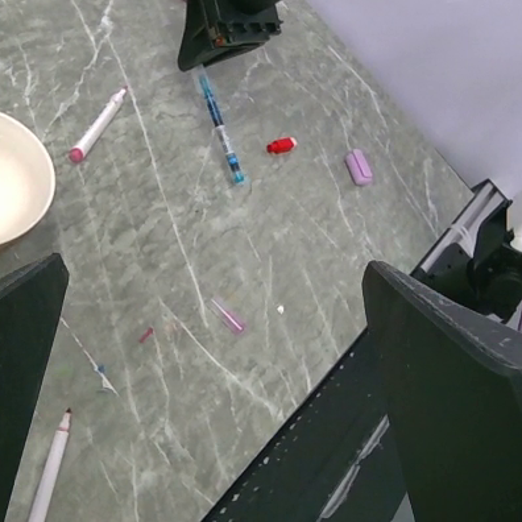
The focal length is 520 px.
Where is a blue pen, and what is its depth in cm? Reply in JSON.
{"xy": [222, 133], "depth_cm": 55.7}
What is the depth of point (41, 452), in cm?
34.0
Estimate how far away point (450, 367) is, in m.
0.089
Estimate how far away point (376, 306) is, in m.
0.135
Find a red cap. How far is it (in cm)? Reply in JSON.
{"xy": [280, 144], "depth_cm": 58.9}
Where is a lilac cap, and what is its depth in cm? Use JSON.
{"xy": [357, 166], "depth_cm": 63.8}
